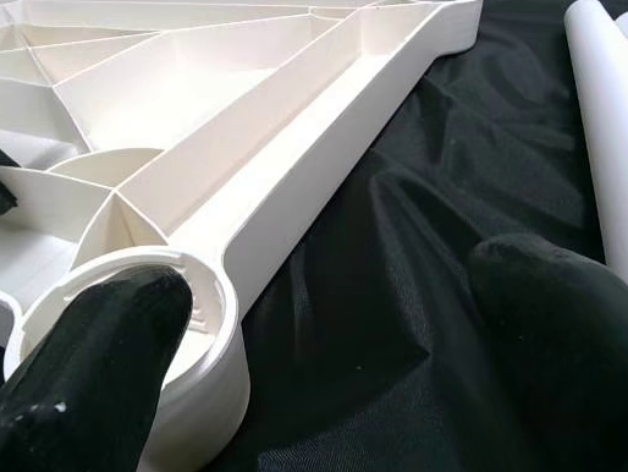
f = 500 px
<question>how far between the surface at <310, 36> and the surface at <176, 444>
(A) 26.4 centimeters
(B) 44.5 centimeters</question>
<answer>A</answer>
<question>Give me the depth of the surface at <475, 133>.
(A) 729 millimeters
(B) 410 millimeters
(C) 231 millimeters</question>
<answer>C</answer>
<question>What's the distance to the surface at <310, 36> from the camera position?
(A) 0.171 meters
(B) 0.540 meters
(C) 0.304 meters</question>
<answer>C</answer>
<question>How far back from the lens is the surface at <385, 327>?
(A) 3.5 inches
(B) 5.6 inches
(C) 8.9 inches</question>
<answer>B</answer>
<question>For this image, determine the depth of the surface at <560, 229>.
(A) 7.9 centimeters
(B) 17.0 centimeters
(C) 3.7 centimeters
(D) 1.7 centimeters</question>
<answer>B</answer>
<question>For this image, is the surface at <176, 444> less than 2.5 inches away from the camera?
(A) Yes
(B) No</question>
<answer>B</answer>
